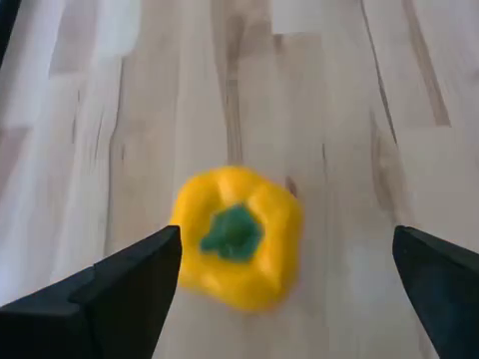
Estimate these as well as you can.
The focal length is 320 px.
Q1. Does the TCP fall short of the gripped yellow pepper after 4 in along its heading?
A1. nope

Q2. aligned with the gripped yellow pepper within 0.4 in?
A2. nope

